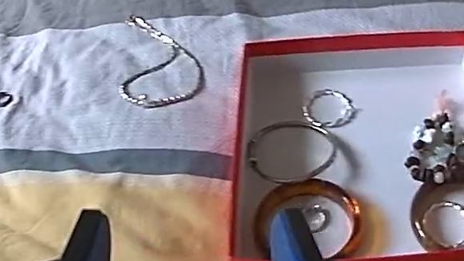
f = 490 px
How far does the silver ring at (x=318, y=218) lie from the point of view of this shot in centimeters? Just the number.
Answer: 33.4
